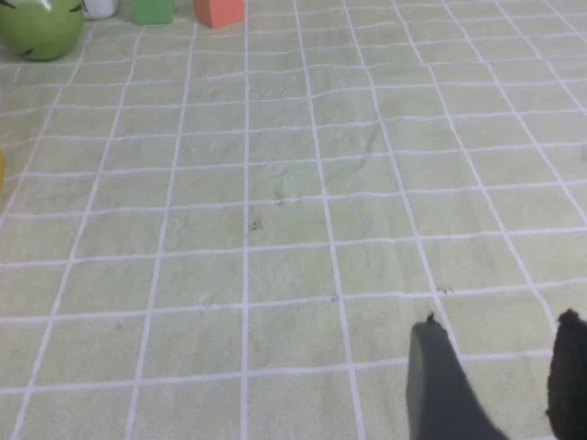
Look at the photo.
[request] Tell me by how much pixel (147,192) is farther from the camera than pixel (320,316). A rough figure will do.
[reply] Roughly 81 mm
[request] how far is pixel (7,336) from pixel (320,316) in real life
A rough figure will do.
[reply] Roughly 158 mm
[request] For this image, is pixel (145,223) less than 150 mm away from the camera?
[reply] No
[request] What's the range from the camera to pixel (395,208)? A rough figure will do.
[reply] Roughly 339 mm
[request] Which object lies further away from the lens, pixel (7,336) or pixel (52,121)?
[reply] Pixel (52,121)
[request] Tell me how far into the scene pixel (563,275) sits, measured from the camera. A rough figure will do.
[reply] Roughly 295 mm
[request] Pixel (145,223) and pixel (52,121): distance? A rough figure will do.
[reply] Roughly 152 mm
